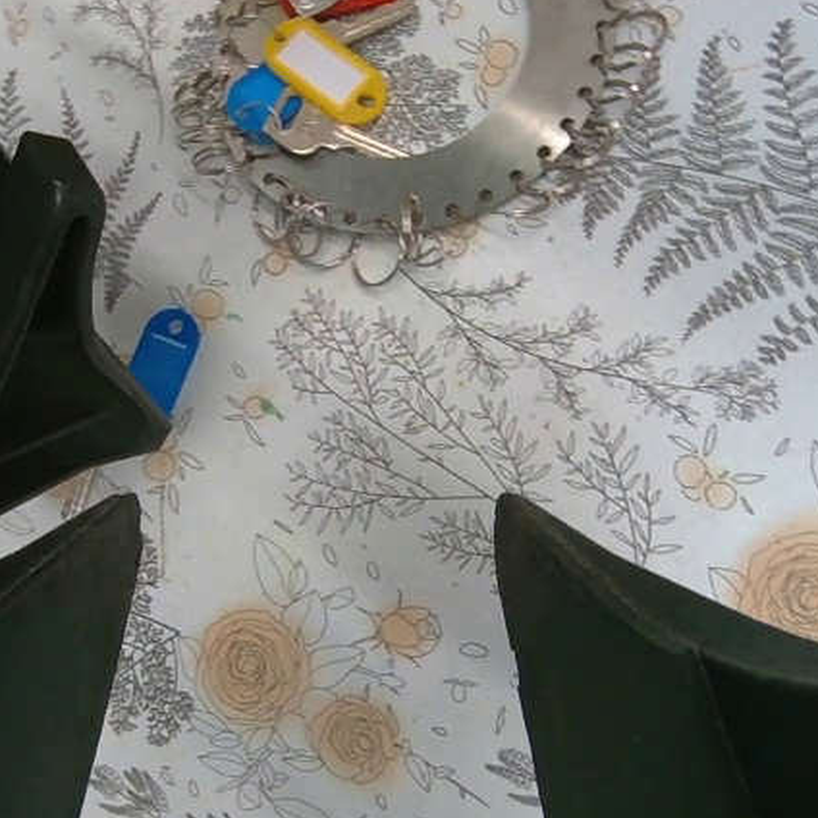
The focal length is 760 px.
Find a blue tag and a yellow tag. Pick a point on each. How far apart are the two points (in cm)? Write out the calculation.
Blue tag: at (168, 348), depth ≈ 27.6 cm
Yellow tag: at (305, 54), depth ≈ 26.2 cm
Gap in the image plane ≈ 11.2 cm
Depth gap = 27.6 - 26.2 = 1.4 cm
Distance = √(gap in the image plane² + depth gap²) = √(11.2² + 1.4²) = 11.3 cm
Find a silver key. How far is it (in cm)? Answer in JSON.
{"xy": [313, 132], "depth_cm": 26.1}
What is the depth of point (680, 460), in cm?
22.3
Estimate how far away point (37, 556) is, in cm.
10.7
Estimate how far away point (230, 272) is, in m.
0.275
